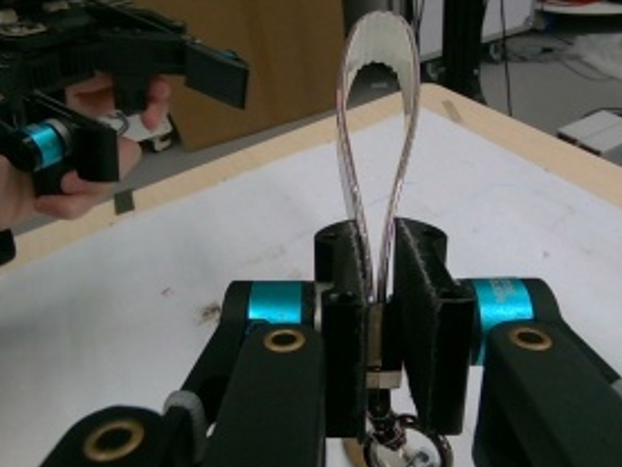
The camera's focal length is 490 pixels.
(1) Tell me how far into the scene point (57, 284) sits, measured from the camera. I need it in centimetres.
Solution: 43.3 cm
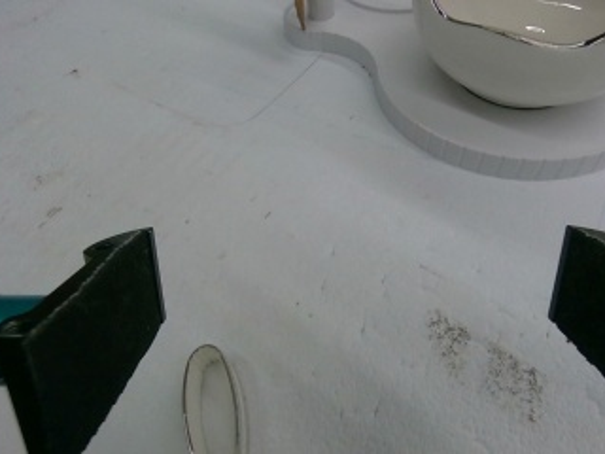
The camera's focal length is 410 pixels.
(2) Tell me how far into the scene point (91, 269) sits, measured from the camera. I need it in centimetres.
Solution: 7.3 cm
